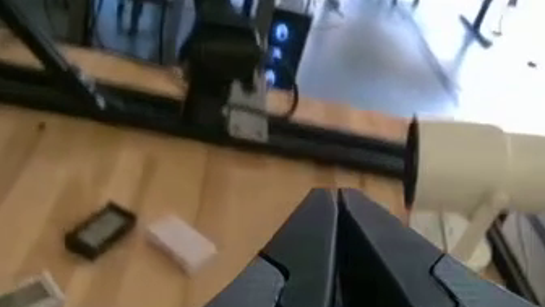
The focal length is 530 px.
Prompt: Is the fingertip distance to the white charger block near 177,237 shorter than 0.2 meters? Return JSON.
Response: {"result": false}

